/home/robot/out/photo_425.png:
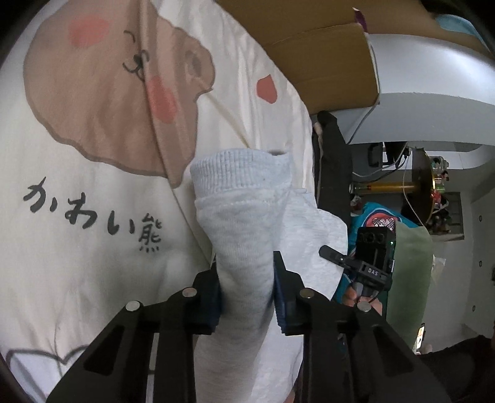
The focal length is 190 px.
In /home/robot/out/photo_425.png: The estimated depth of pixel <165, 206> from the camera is 0.111 meters.
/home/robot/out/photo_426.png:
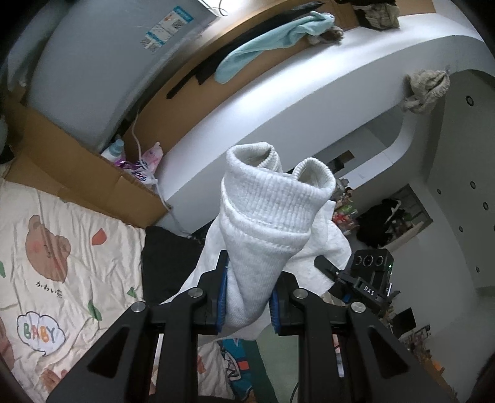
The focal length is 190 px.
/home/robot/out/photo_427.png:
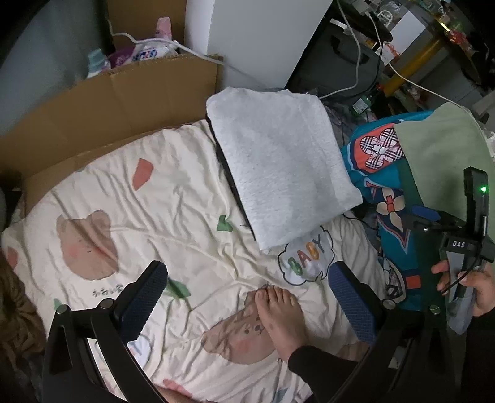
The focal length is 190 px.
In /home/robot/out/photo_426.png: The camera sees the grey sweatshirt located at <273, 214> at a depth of 0.069 meters.
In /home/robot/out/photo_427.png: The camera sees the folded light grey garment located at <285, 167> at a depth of 0.378 meters.
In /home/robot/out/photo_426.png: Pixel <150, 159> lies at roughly 0.679 meters from the camera.
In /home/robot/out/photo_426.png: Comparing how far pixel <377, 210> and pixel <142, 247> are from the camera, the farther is pixel <377, 210>.
